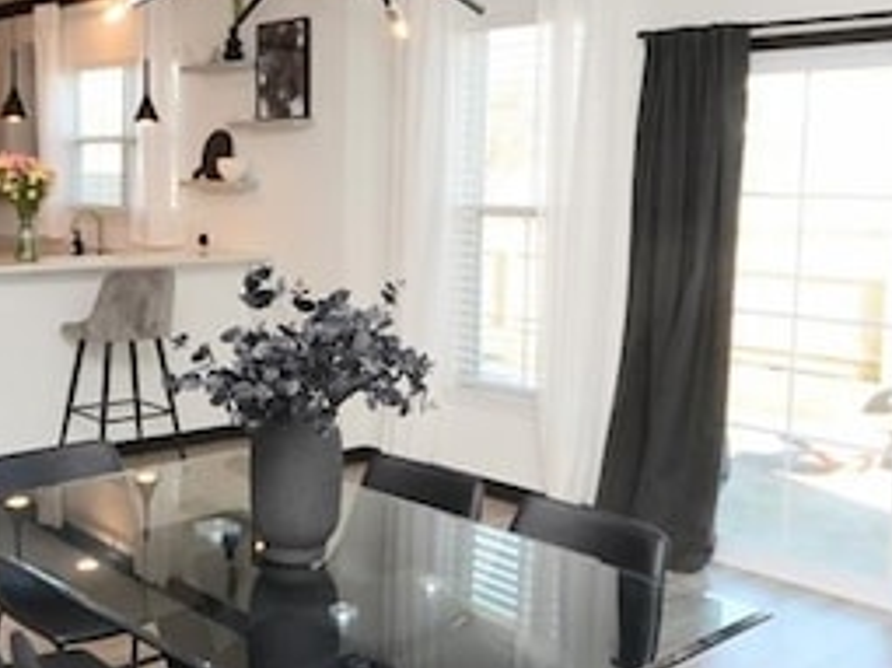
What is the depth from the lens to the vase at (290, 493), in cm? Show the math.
Edges: (296, 418), (296, 569)
Physical size parallel to the image plane: about 34.0 cm
Apparent size = 569 - 418 = 151 px
Focal length: about 1160 px
Depth = focal length * physical size / apparent size = 1160 * 34.0 / 151 = 261.2 cm
